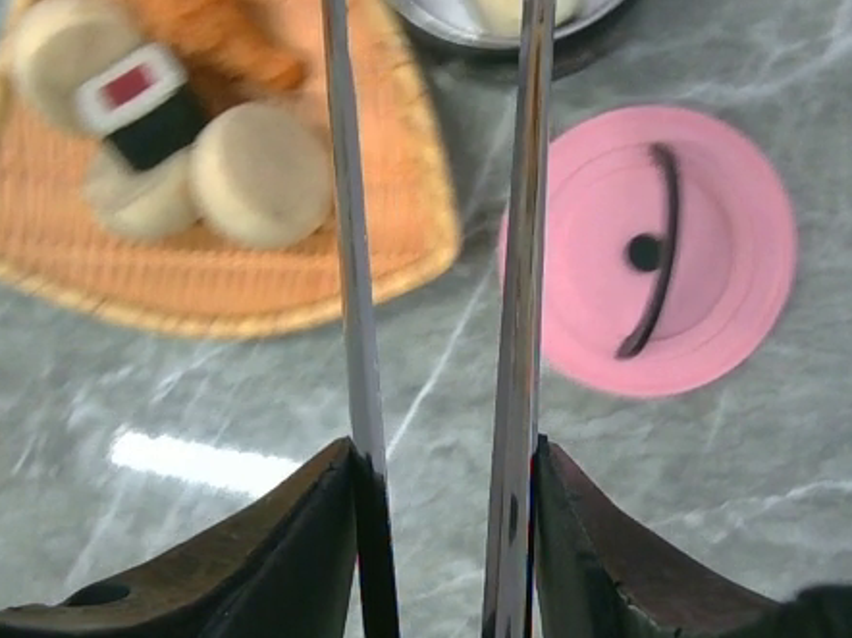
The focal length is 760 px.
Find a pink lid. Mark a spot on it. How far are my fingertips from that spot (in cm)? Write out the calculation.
Where the fingertips would meet: pixel (443, 456), depth ≈ 14.9 cm
Pink lid: pixel (733, 274), depth ≈ 31.5 cm
Forward = object depth − fingertip depth = 31.5 − 14.9 = 16.6 cm
Right of the fingertips ≈ 11.5 cm
Down from the fingertips ≈ -5.5 cm
Distance = √(forward² + right² + down²) = √(16.6² + 11.5² + (-5.5)²) = 20.9 cm
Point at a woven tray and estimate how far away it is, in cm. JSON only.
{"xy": [18, 222], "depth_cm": 34.0}
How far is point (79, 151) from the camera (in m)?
0.345
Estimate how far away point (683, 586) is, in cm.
7.8
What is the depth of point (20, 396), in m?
0.380
